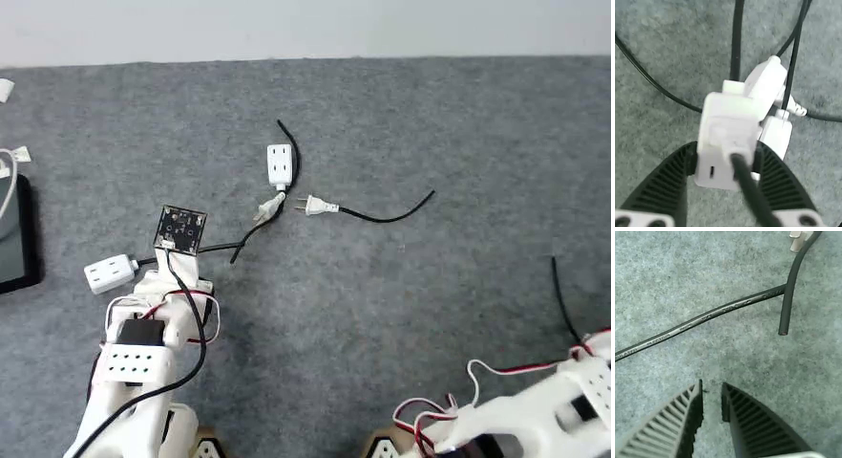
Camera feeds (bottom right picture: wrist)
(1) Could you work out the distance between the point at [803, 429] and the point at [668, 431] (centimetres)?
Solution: About 9.0 cm.
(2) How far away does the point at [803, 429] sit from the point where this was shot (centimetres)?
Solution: Roughly 15.1 cm from the viewpoint.
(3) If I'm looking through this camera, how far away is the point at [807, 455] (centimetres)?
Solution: Roughly 7.7 cm.
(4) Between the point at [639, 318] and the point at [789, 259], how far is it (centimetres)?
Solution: Somewhere around 10.8 cm.
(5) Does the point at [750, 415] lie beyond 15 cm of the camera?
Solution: Nope
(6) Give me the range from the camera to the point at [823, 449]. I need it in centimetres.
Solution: About 14.8 cm.
